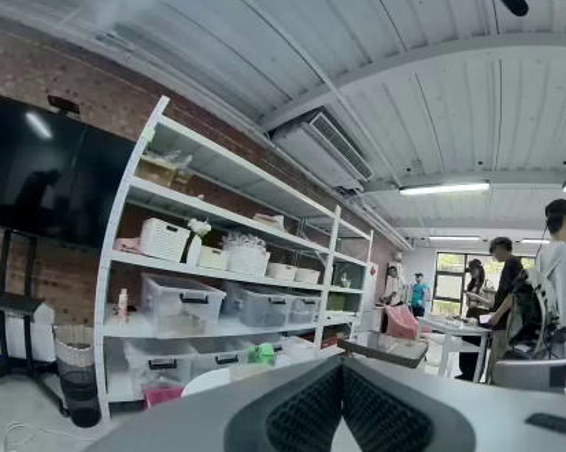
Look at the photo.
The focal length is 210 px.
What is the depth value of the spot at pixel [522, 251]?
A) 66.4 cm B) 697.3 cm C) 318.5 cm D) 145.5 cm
C)
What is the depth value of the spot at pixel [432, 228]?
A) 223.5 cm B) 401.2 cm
B)
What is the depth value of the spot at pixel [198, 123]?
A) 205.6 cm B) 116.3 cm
A)
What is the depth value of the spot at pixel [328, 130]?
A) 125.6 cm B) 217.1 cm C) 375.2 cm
B)
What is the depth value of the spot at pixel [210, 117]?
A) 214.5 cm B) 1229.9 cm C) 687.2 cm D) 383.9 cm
A)
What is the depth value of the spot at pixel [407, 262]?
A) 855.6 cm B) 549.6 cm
B)
